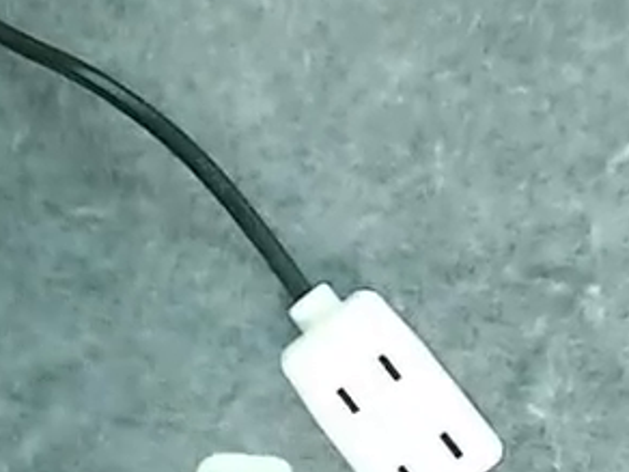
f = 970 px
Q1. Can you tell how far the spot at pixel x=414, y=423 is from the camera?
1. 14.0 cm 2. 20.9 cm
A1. 2

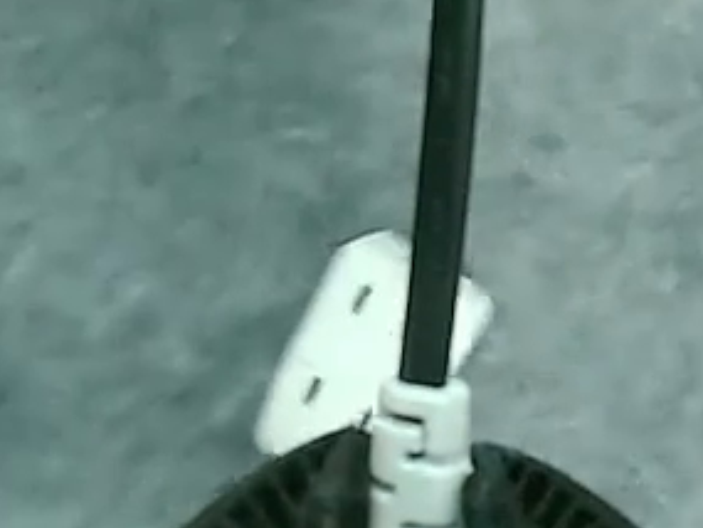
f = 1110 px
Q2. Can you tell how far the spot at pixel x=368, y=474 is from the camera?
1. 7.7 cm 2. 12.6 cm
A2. 2

